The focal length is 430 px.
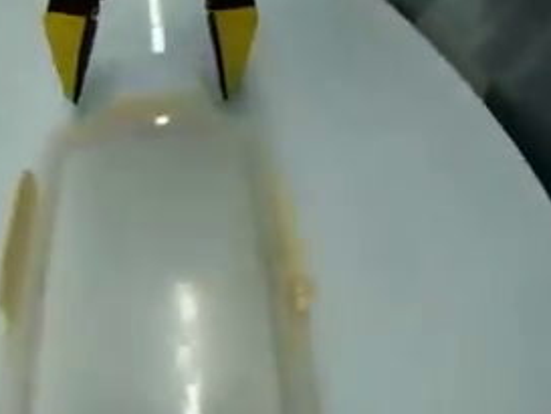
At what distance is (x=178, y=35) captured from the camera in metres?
0.295

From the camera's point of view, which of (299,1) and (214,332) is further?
(299,1)

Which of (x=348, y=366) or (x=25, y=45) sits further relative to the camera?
(x=25, y=45)

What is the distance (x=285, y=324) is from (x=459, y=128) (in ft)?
0.640

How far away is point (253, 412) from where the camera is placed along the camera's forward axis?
0.133 m

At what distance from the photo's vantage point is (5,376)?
0.405 ft

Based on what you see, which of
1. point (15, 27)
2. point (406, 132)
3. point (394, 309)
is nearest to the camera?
point (394, 309)

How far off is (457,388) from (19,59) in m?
0.335

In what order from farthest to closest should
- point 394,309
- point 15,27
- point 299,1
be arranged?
point 299,1, point 15,27, point 394,309

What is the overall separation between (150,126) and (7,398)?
0.154m

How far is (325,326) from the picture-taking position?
16.0 centimetres

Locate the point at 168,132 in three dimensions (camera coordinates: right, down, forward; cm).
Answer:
(-5.4, -4.0, 21.9)

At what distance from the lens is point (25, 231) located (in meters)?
0.166

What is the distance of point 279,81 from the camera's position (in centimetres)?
26.5

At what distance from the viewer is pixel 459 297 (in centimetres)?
18.1

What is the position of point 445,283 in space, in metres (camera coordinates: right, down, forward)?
(0.079, 0.031, 0.184)

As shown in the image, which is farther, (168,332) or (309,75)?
(309,75)

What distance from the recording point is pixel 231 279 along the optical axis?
0.167m

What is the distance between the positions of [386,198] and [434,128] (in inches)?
3.39

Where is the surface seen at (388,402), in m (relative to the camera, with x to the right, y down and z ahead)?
(0.045, 0.069, 0.144)

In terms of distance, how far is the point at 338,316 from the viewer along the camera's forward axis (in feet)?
0.537

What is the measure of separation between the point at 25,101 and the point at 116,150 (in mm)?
85

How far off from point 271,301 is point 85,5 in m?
0.161
